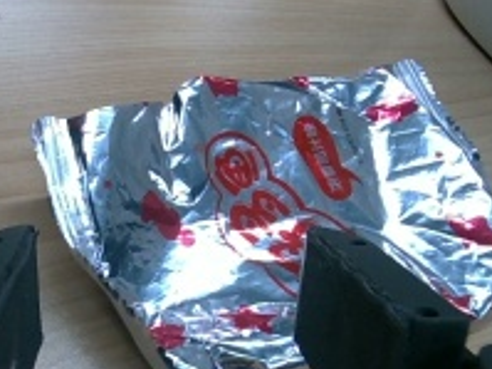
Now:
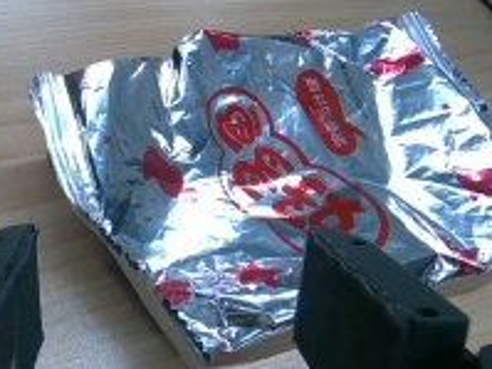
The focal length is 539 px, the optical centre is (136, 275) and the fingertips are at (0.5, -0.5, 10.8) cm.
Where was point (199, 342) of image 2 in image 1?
out of view
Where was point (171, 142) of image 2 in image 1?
[170, 185]
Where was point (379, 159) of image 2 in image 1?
[374, 204]
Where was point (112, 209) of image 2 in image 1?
[110, 252]
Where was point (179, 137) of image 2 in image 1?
[178, 180]
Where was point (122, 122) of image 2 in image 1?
[122, 166]
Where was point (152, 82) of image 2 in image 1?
[152, 127]
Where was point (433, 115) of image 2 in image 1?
[427, 162]
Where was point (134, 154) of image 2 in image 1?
[133, 197]
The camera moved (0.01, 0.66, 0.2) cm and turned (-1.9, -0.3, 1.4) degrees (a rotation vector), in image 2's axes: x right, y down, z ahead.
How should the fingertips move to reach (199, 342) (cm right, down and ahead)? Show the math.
Same point in image 1: out of view, so can't triangulate
Depth ≈ 12.0 cm
Right of the camera = (x - centre x) · depth / focal length = (199 - 136) · 12.0 / 539 = 1.4 cm
Down from the camera = (y - centre y) · depth / focal length = (342 - 275) · 12.0 / 539 = 1.5 cm
Offset = (right, down, depth) - fingertips = (1.4, 1.5, 12.0) - (0.5, -0.5, 10.8) = (0.9, 2.0, 1.2) cm
Is that point where the fingertips would close? no
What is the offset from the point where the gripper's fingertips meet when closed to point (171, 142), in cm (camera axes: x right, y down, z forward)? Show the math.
Same point in image 1: (170, 185)
Lens distortion: small
Corrected for the turn = (170, 185) rotated by (1.9, 0.3, -1.4) degrees = (171, 166)
Parallax in y = 166 - 142 = 24 px
Pixels from centre = 166 - 275 = -109 px
Depth = (focal length · move down - pixels from centre · move ahead) / parallax = (539 · 0.66 - (-109) · 0.2) / 24 = (355.74 - (-21.8)) / 24 = 377.54 / 24 = 15.7 cm
Right of the camera = (x - centre x) · depth / focal length = (171 - 136) · 15.7 / 539 = 1.0 cm
Down from the camera = (y - centre y) · depth / focal length = (142 - 275) · 15.7 / 539 = -3.9 cm
Offset = (right, down, depth) - fingertips = (1.0, -3.9, 15.7) - (0.5, -0.5, 10.8) = (0.5, -3.4, 4.9) cm
Is that point where the fingertips would close? no
